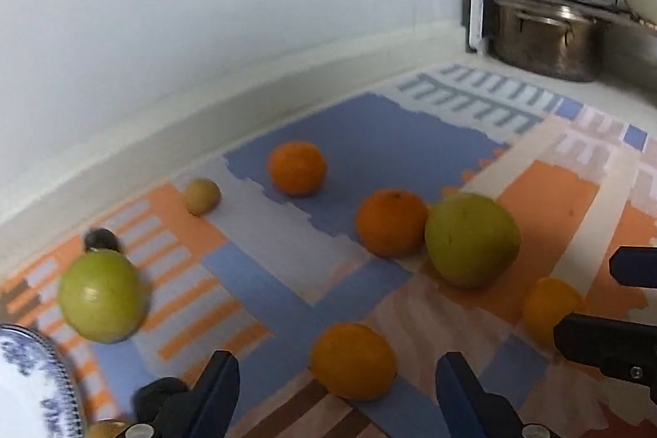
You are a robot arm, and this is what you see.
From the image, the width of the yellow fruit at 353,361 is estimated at 0.034 meters.
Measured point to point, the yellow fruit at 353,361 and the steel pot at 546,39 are 0.534 meters apart.
